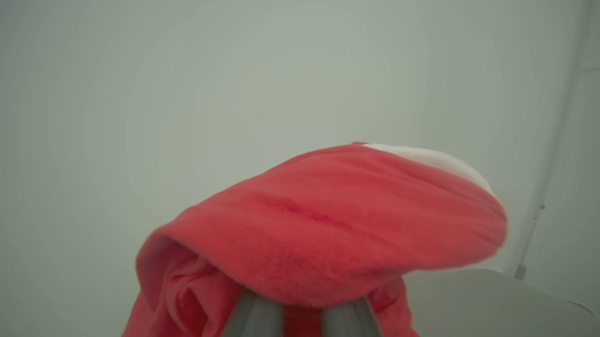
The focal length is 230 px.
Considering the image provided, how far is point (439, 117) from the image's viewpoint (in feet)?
2.00

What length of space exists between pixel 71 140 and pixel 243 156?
318 mm

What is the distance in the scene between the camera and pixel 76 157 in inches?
16.64

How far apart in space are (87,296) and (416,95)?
89.4cm

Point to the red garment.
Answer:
[328, 225]

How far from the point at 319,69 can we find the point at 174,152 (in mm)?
365

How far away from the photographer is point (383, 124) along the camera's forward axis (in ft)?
1.90

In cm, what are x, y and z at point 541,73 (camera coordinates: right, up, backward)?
(70.4, 32.5, -62.7)

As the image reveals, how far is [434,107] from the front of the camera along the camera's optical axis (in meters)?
0.60

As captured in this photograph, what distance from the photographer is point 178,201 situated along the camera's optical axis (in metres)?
0.51

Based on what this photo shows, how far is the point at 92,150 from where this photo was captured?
428 mm

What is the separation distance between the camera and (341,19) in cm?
49.6

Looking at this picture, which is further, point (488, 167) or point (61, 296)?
point (488, 167)

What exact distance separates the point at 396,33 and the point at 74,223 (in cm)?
80.5

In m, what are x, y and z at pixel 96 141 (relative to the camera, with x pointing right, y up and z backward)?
(-0.383, 0.083, -0.428)

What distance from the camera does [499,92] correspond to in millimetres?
627

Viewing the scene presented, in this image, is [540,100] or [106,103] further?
[540,100]
